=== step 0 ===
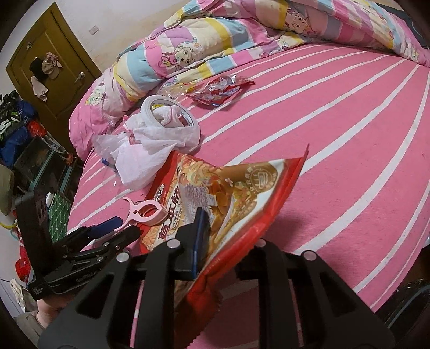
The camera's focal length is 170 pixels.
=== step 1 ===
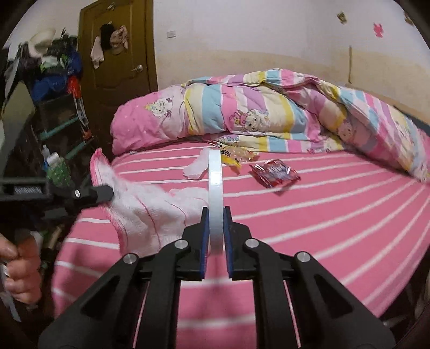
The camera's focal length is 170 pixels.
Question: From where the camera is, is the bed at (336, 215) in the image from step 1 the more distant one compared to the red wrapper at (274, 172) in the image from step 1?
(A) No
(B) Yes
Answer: (A)

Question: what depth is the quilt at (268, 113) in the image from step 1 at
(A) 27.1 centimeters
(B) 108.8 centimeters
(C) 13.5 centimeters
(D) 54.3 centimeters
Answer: (D)

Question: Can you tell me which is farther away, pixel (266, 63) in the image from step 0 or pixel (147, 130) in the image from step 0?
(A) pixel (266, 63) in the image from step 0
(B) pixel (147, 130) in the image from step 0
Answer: (A)

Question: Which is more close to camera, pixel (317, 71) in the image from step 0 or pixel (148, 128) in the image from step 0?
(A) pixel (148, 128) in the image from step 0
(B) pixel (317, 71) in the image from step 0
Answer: (A)

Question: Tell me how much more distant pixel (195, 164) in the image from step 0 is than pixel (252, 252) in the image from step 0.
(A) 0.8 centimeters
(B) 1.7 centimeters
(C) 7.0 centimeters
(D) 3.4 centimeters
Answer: (C)

